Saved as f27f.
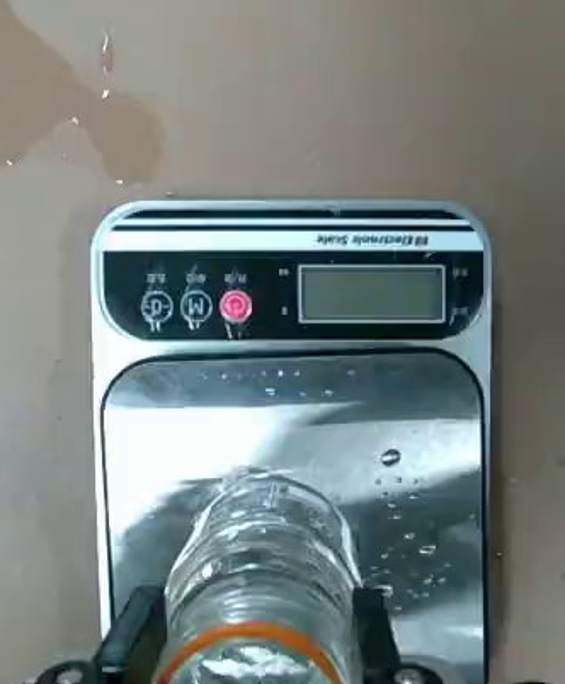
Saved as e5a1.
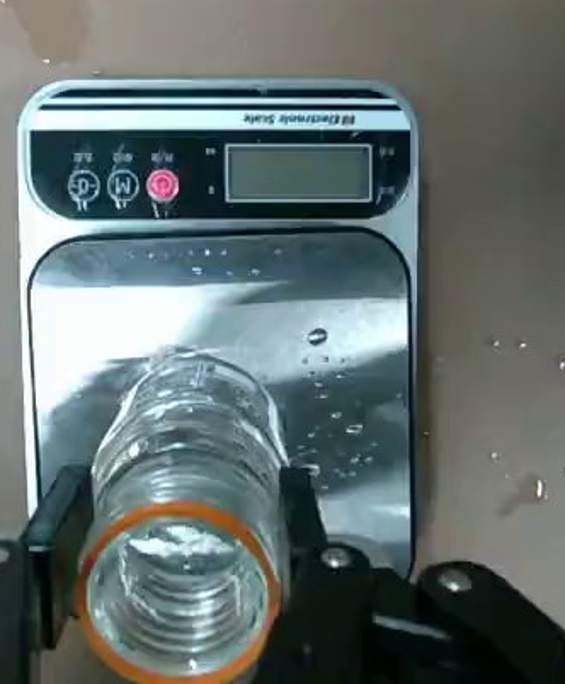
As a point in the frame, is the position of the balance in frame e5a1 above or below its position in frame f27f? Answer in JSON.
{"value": "above"}
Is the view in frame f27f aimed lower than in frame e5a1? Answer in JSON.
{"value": "no"}
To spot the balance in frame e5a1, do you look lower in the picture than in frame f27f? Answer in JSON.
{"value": "no"}
